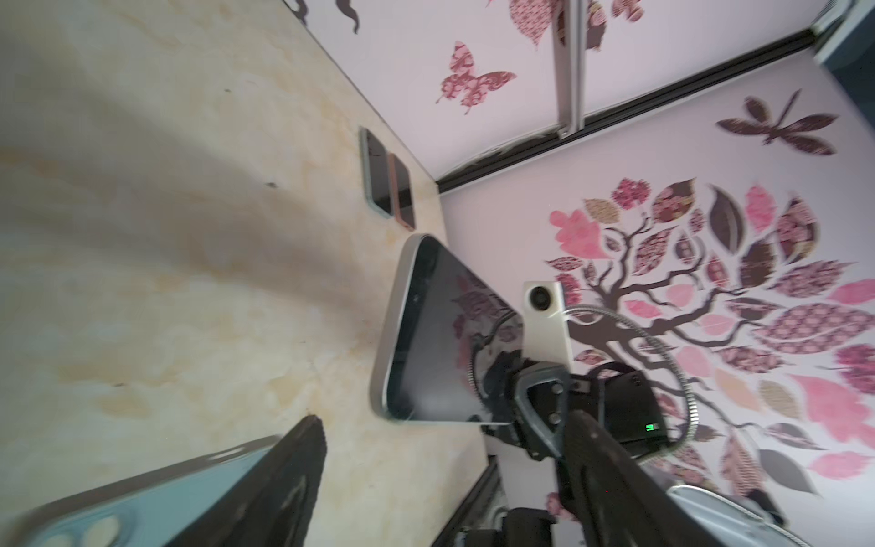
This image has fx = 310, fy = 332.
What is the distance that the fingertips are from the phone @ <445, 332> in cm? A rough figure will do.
Roughly 5 cm.
